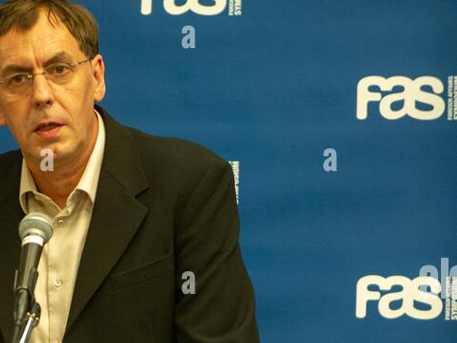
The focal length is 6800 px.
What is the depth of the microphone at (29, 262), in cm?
856.4
